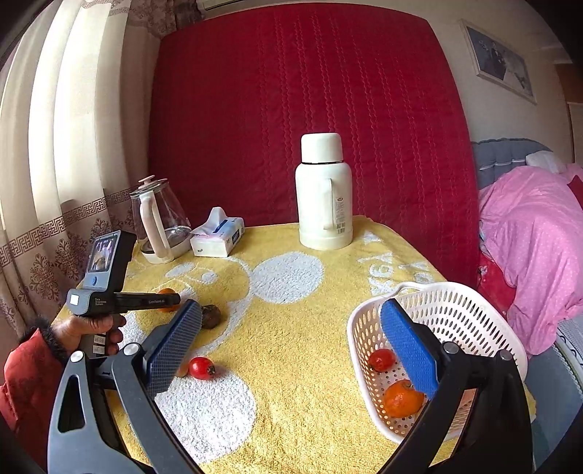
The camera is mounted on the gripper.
1. Say whether the orange located at (402, 397) is located less than 30cm from the camera that shot this. Return a boolean.
true
2. I need to know which of the white basket located at (456, 302) and the spot at (194, 204) is farther from the camera.
the spot at (194, 204)
3. Which is nearer to the camera, would you say: the spot at (350, 130) or the red tomato located at (201, 367)?
the red tomato located at (201, 367)
